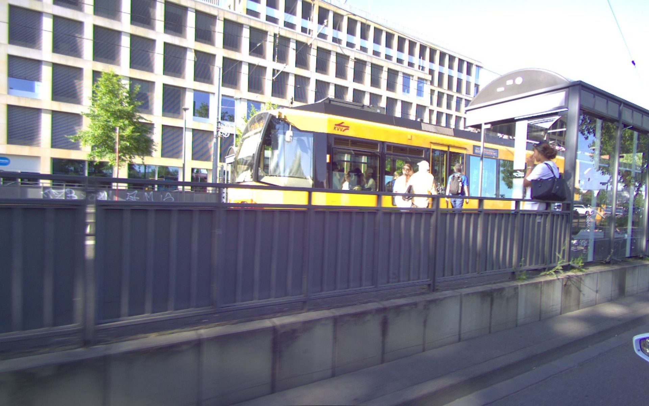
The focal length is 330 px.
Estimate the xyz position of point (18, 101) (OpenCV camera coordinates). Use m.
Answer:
(-24.25, -7.84, 26.19)

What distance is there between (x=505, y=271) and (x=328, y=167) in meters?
4.76

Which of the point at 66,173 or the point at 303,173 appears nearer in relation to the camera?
the point at 66,173

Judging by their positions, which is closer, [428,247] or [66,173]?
[66,173]

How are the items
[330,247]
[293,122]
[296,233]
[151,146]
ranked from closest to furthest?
[296,233] < [330,247] < [293,122] < [151,146]

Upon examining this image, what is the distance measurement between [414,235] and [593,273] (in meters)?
3.59

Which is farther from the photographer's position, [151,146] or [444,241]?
[151,146]

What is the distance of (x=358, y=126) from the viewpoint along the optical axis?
852 cm

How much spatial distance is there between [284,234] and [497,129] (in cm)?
593

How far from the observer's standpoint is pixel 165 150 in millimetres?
31957

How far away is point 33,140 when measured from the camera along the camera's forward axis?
27.0 meters

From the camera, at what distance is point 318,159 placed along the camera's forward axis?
7.90 m

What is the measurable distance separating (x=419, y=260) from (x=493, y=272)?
1458 mm

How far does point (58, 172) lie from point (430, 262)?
2.98 metres

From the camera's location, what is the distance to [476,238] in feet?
12.2

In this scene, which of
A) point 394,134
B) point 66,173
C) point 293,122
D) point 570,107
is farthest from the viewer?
point 394,134

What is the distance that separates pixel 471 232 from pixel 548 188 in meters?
1.39

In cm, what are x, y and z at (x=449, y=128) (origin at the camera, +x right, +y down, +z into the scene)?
(387, -232, 1048)

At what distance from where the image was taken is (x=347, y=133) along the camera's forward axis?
8331 mm

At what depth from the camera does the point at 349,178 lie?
9261mm

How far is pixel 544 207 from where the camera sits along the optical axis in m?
4.33

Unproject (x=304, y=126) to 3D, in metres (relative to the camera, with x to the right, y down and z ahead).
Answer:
(-0.52, -1.77, 7.78)

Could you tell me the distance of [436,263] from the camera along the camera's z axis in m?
3.39
